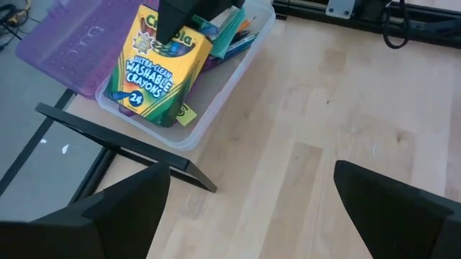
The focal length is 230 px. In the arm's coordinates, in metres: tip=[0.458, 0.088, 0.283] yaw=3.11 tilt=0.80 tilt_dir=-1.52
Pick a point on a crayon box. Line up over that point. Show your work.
Crayon box: at (153, 66)
Spot straight below the gripper: (254, 221)
Error right in the picture ≈ -0.096 m
Error up in the picture ≈ 0.129 m
Picture right, in the arm's axes = (cos(yaw), sin(yaw)) = (cos(3.11), sin(3.11)) = (-1.000, 0.032)
Picture up, in the arm's axes = (-sin(yaw), cos(yaw)) = (-0.032, -1.000)
Move = error right × picture right + error up × picture up = -0.096 × (-1.000, 0.032) + 0.129 × (-0.032, -1.000) = (0.092, -0.132) m
Target = tip + move = (0.458, 0.088) + (0.092, -0.132) = (0.550, -0.044) m
Length of the move = √(0.092² + (-0.132)²) = 0.161 m
Lined up before moving (within 0.02 m)? 0.161 ≥ 0.02, so no
